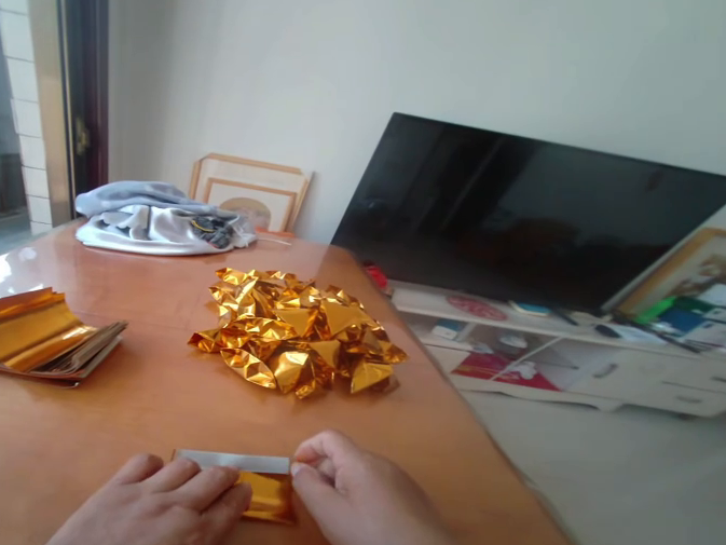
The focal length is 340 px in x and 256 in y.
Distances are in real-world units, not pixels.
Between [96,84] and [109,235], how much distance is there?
0.79m

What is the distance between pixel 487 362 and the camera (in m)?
2.13

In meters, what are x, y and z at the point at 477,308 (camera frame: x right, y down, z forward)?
(0.448, 0.216, 1.744)

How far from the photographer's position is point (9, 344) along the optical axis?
25.9 centimetres

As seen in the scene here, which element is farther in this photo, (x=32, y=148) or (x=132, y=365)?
(x=32, y=148)

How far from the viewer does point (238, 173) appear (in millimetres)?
1401

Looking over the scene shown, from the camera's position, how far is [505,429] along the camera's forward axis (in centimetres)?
203.2

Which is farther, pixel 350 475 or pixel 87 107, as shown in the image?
pixel 87 107

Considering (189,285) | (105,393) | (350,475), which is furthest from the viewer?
(189,285)

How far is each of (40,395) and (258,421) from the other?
23.3cm

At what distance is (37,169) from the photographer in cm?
102.9

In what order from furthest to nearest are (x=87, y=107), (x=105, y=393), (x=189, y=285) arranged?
(x=87, y=107) > (x=189, y=285) > (x=105, y=393)

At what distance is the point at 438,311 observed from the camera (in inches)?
62.13

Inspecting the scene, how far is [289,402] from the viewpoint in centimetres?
38.2

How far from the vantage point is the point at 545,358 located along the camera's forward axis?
2.04 m

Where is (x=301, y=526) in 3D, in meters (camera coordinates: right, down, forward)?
(-0.043, 0.264, 0.243)

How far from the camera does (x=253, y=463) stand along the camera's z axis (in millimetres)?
266

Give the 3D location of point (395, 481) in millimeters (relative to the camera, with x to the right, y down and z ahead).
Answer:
(22, 191, 241)

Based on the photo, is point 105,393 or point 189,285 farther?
point 189,285

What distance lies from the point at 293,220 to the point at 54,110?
987mm

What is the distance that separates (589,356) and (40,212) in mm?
2573

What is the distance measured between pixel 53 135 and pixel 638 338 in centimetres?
265.7

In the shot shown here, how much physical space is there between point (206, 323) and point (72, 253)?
1.11m
